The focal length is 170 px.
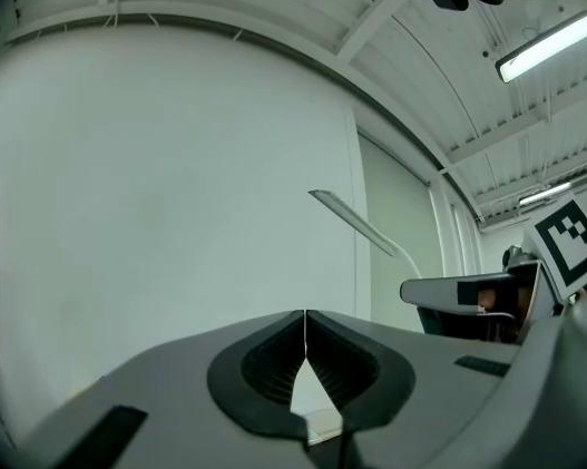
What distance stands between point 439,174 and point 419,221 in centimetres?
93.9

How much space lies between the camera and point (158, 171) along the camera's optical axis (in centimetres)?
42.1

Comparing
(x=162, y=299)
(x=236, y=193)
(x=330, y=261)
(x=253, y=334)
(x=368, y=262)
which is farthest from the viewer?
(x=368, y=262)

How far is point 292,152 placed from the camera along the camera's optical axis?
65.2 cm

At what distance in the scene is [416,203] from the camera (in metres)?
1.38

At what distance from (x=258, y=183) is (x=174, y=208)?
277 millimetres

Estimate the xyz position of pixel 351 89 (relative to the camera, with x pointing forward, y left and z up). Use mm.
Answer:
(1096, -473, 1230)

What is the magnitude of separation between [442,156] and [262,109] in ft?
6.53

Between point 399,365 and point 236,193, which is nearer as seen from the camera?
point 399,365

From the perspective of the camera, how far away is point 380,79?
0.98 metres

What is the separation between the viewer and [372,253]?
0.89 meters

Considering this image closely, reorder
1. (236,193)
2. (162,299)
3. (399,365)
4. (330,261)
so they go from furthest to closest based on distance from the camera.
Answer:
(330,261)
(236,193)
(162,299)
(399,365)

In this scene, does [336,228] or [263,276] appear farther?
[336,228]

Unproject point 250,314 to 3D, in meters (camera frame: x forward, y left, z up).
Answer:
(0.448, 0.124, -0.227)

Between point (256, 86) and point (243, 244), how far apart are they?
79.0 cm

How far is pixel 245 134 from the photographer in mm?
578

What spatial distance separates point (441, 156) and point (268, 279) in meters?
2.19

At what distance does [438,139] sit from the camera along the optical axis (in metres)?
1.37

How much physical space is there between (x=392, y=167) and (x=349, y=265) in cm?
121.5

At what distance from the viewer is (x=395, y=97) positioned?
3.557 feet

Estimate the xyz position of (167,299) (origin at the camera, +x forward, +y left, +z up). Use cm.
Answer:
(36.9, 32.5, -16.7)

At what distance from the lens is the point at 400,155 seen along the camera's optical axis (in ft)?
4.63

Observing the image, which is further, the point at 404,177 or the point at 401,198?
the point at 404,177
